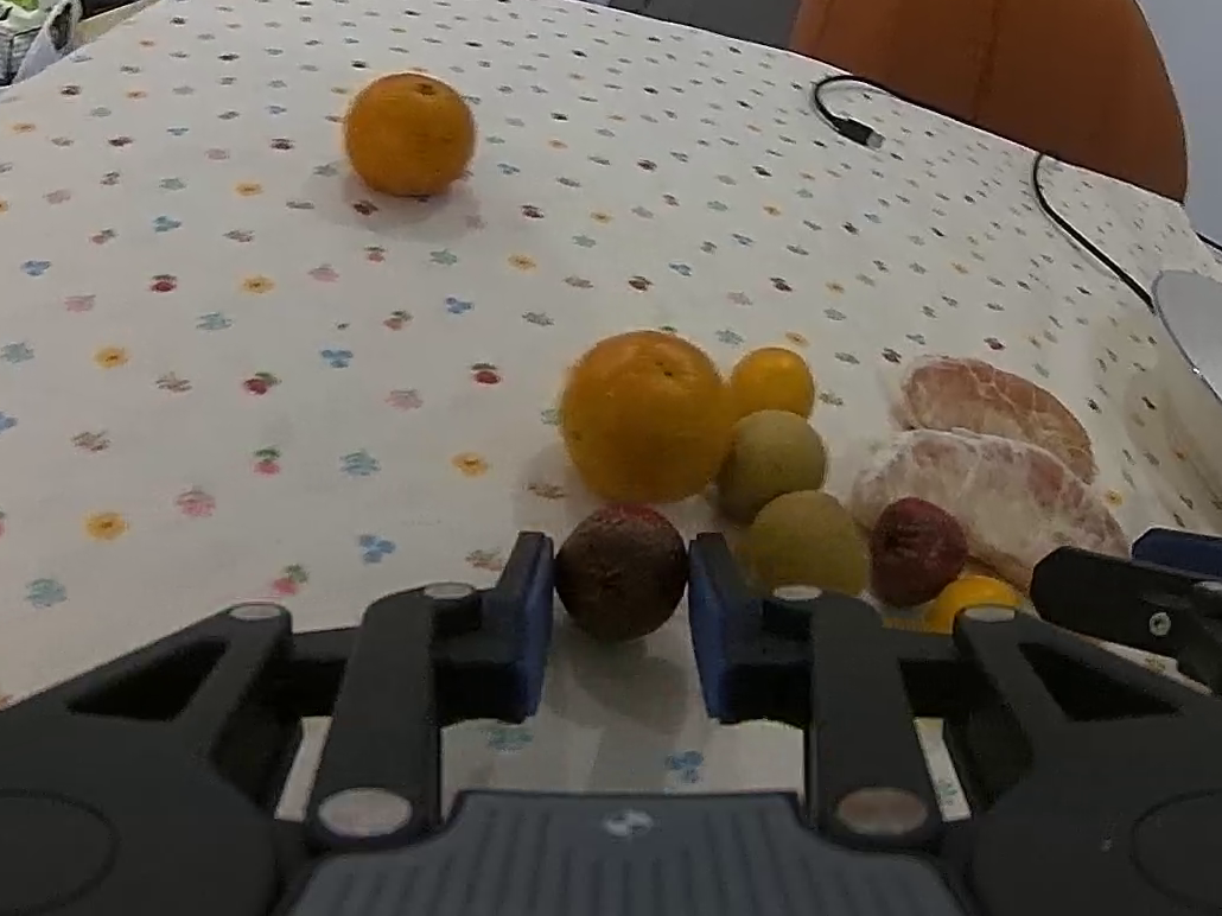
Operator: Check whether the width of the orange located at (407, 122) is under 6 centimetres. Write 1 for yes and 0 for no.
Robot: 1
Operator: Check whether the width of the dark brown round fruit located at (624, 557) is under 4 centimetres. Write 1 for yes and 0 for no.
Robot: 1
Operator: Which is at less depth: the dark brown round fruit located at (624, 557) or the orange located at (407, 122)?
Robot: The dark brown round fruit
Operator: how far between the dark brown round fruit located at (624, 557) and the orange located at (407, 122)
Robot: About 17 centimetres
